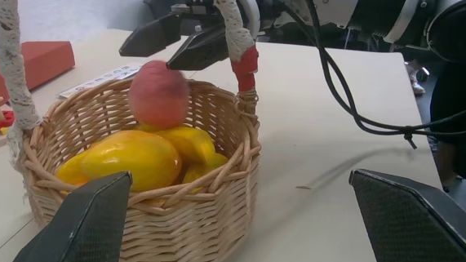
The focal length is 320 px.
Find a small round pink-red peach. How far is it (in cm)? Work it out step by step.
Pixel: (158, 93)
Opposite edges: (130, 85), (188, 103)
Size in pixels = sqrt((188 - 130)**2 + (103 - 85)**2) = 61 px
True size ~ 5.7 cm
Depth = focal length * true size / size in pixels = 320 * 5.7 / 61 = 29.9 cm
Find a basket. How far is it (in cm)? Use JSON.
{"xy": [184, 228], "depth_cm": 21.2}
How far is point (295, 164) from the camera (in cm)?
37.7
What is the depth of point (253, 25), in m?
0.23
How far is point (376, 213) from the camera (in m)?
0.09
